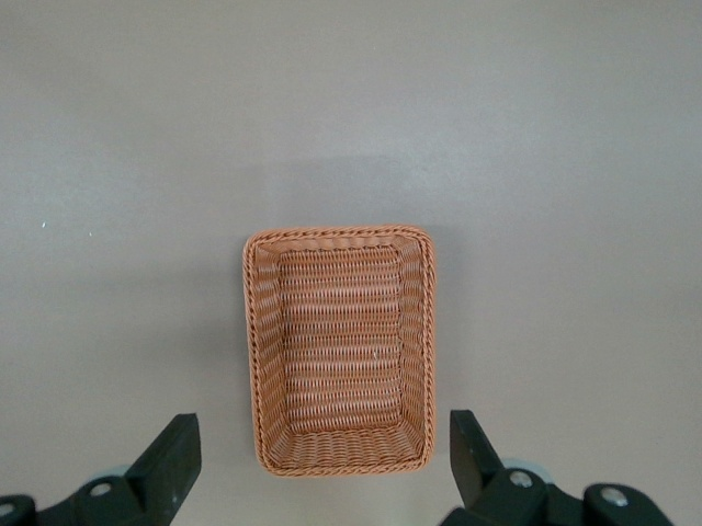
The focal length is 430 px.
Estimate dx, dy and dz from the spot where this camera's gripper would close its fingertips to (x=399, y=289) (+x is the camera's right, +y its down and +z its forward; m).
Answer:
(0.076, -0.024, 0.436)

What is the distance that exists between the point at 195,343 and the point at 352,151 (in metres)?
0.353

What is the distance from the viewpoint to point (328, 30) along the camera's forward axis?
0.554 m

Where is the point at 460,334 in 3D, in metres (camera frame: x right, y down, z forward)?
(0.154, 0.102, 0.616)

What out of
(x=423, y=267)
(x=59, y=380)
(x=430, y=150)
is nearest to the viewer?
(x=423, y=267)

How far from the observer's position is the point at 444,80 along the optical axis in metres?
0.565

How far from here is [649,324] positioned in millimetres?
616

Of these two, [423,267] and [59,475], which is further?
[59,475]

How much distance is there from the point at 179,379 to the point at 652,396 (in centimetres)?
70.4

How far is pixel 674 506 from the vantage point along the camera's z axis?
0.656 metres

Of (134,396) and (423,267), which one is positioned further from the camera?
(134,396)

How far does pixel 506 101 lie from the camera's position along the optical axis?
0.569m

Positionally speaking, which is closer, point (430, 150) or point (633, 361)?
point (430, 150)

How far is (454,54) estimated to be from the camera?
1.838 feet

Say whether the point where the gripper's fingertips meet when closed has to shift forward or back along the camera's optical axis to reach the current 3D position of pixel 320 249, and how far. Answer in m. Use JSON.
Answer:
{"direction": "forward", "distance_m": 0.424}

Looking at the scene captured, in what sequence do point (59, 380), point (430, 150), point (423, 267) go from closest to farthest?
point (423, 267) < point (430, 150) < point (59, 380)

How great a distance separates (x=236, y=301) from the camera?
1.980 feet

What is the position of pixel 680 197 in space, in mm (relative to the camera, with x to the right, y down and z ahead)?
(458, -94, 589)

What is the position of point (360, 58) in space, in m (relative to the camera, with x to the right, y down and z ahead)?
(0.009, -0.273, 0.560)

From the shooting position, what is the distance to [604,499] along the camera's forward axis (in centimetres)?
9.4

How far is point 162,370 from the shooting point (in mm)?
616

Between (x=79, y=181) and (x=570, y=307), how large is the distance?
2.343 ft

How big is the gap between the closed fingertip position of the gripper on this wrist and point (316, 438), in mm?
498

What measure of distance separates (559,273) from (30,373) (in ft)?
2.565

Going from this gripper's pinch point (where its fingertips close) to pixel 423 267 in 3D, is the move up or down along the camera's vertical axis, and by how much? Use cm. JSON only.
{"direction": "up", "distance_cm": 5.6}

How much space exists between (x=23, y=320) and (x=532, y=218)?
74.1 centimetres

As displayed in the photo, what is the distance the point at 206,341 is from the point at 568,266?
530mm
